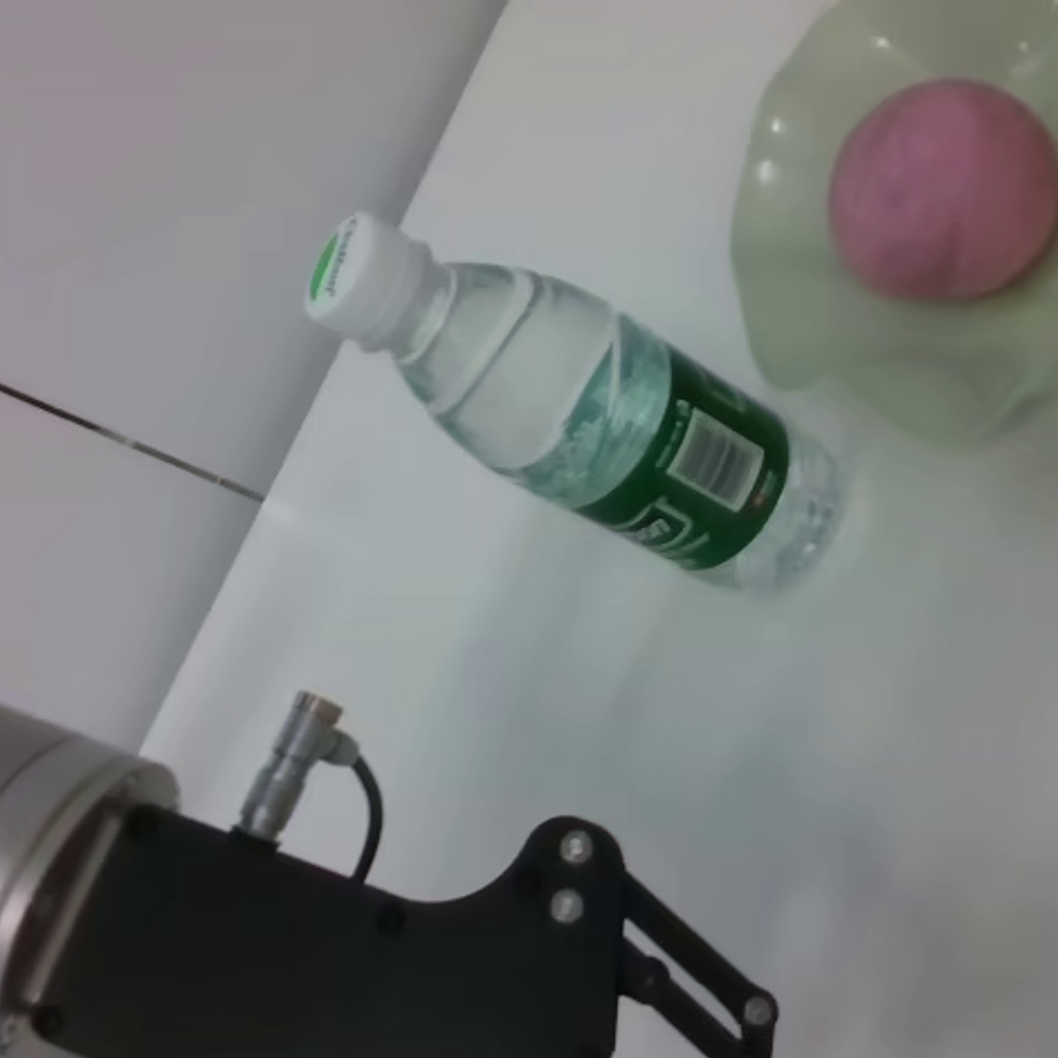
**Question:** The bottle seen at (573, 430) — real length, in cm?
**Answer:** 18.0 cm.

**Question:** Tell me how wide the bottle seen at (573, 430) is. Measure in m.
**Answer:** Probably around 0.057 m.

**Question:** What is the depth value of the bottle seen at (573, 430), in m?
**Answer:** Close to 0.381 m.

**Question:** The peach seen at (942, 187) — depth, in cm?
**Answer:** Its depth is about 38.5 cm.

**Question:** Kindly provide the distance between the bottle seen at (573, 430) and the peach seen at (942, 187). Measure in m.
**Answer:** Around 0.124 m, point to point.

